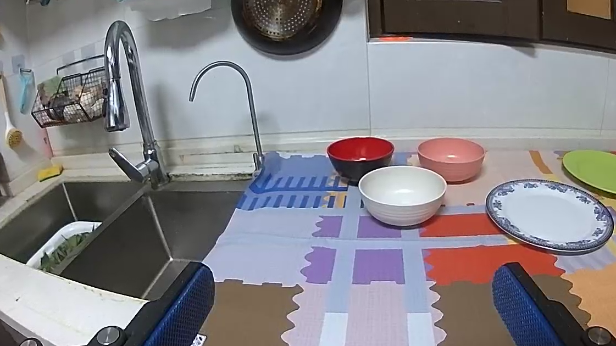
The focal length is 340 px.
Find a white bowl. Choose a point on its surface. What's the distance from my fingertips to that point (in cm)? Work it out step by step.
Where the fingertips would meet: at (352, 257), depth ≈ 13.1 cm
White bowl: at (413, 193), depth ≈ 52.7 cm
Ahead = object depth - fingertip depth = 52.7 - 13.1 = 39.6 cm
Right of the fingertips ≈ 9.5 cm
Down from the fingertips ≈ 0.3 cm
Total distance = √(ahead² + right² + down²) = √(39.6² + 9.5² + 0.3²) = 40.7 cm
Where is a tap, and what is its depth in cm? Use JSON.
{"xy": [151, 170], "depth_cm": 64.0}
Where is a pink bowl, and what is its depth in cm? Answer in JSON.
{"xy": [440, 150], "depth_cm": 64.5}
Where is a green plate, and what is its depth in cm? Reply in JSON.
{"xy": [609, 173], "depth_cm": 56.9}
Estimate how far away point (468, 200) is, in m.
0.532
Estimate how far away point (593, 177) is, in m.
0.562
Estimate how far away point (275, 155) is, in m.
0.690
